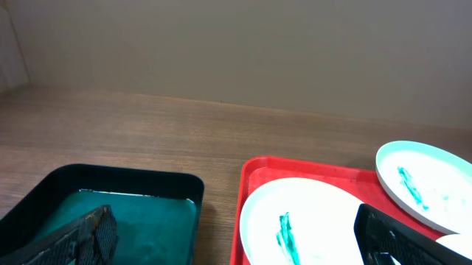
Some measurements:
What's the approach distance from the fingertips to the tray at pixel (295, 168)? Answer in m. 0.261 meters
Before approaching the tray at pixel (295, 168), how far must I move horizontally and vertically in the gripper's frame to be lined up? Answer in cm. 9.8 centimeters to the right, 15.5 centimeters down
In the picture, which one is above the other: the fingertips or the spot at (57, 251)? the fingertips
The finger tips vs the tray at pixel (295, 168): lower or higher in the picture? lower
